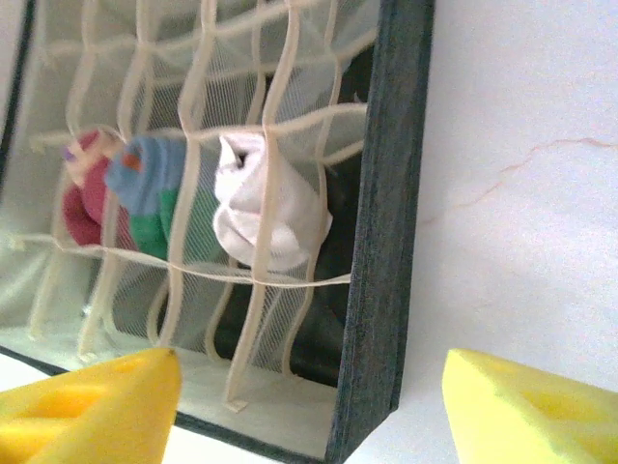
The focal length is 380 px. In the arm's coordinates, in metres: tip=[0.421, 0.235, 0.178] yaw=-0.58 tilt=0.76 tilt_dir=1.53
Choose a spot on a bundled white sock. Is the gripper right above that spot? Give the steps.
Bundled white sock: pixel (241, 171)
Where the gripper would land: (424, 325)
Gap right in the image ≈ -0.081 m
Gap up in the image ≈ 0.086 m
Image right, in the arm's axes = (cos(yaw), sin(yaw)) = (cos(-0.58), sin(-0.58)) = (0.836, -0.548)
Image up, in the arm's axes = (-sin(yaw), cos(yaw)) = (0.548, 0.836)
Move = gap right × image right + gap up × image up = -0.081 × (0.836, -0.548) + 0.086 × (0.548, 0.836) = (-0.021, 0.116) m
Goal = tip + move = (0.421, 0.235) + (-0.021, 0.116) = (0.400, 0.351) m
Distance to move = √((-0.021)² + 0.116²) = 0.118 m
Lined up (within 0.02 m)? 0.118 ≥ 0.02, so no
